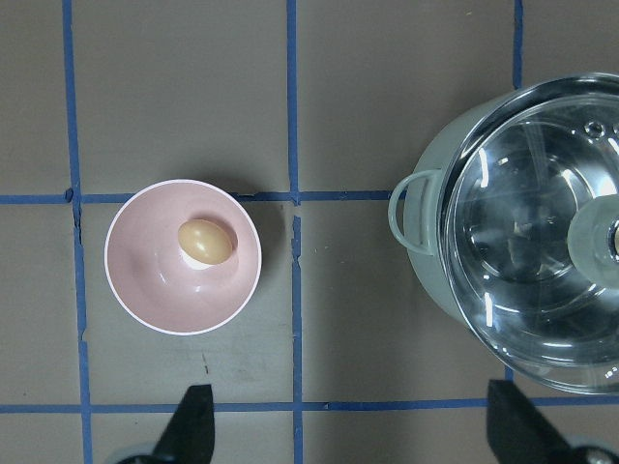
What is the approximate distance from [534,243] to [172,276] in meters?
0.381

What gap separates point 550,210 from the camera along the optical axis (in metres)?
0.457

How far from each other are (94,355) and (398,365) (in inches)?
13.45

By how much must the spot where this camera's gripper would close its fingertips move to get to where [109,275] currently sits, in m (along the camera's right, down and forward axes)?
(-0.202, -0.018, 0.260)

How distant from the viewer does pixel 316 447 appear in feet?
1.675

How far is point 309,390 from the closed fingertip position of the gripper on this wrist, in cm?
36.6

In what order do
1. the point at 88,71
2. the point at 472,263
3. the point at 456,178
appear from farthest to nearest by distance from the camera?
the point at 88,71
the point at 472,263
the point at 456,178

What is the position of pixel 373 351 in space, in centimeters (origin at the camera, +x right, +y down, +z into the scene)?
(6.9, 13.2, 50.3)

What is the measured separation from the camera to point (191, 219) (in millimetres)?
486

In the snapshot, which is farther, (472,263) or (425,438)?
(425,438)

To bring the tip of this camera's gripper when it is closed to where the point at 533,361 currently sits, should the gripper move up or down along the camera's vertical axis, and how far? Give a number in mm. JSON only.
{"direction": "down", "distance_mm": 49}

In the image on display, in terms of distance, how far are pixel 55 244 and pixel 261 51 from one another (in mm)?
308

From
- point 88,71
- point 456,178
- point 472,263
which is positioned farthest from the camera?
point 88,71

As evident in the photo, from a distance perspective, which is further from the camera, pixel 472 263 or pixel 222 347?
pixel 222 347

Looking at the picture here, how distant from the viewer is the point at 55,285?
1.627ft

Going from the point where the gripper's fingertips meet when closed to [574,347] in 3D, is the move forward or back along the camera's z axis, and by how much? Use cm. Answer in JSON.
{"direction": "forward", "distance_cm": 23.3}

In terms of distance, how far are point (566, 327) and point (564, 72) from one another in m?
0.273

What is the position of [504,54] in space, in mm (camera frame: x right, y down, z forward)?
(207, -193, 483)

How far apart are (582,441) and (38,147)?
0.693 metres

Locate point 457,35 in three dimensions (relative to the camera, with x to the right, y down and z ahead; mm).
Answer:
(157, -213, 481)

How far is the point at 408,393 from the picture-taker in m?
0.507

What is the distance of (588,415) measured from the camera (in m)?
0.510

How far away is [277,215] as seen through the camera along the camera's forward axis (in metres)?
0.493

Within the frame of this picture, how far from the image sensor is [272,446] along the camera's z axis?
510 mm

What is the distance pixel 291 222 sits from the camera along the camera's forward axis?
0.493 m

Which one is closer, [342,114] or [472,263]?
[472,263]

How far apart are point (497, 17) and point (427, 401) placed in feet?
1.406
